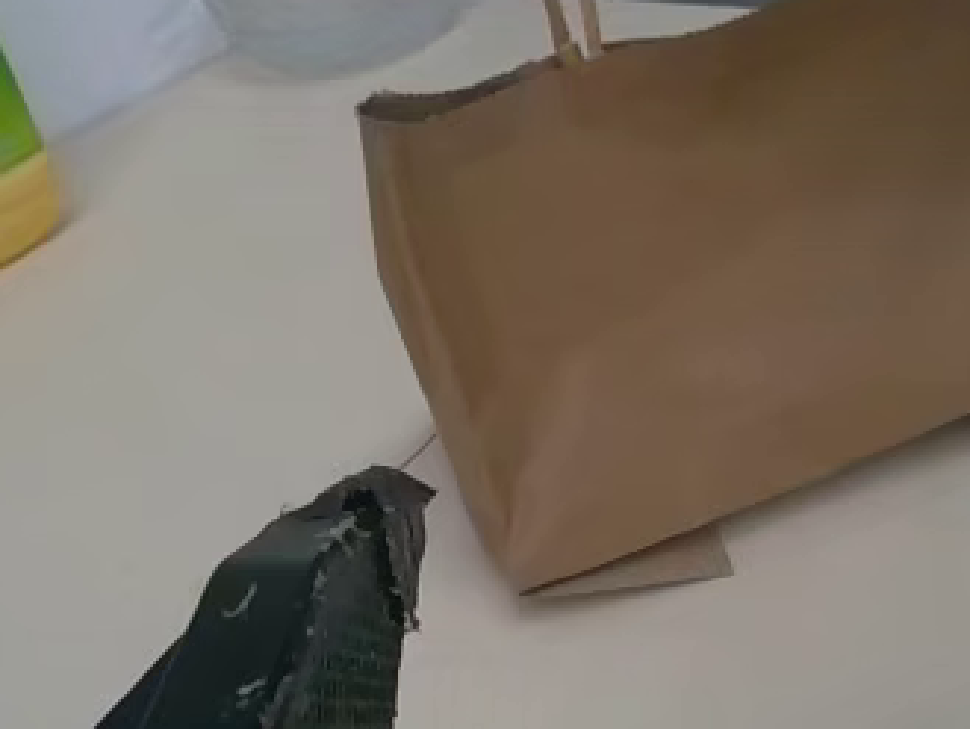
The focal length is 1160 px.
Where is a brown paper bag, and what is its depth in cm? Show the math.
Pixel: (703, 270)
Endpoints: (711, 31), (828, 473)
Span in pixels = sqrt((828 - 711)^2 + (473 - 31)^2) = 457 px
Actual span: about 11.9 cm
Distance from the camera = focal length * actual span / span in pixels = 1160 * 11.9 / 457 = 30.2 cm
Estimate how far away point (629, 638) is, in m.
0.301
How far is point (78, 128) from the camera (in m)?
0.675
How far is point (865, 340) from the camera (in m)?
0.314
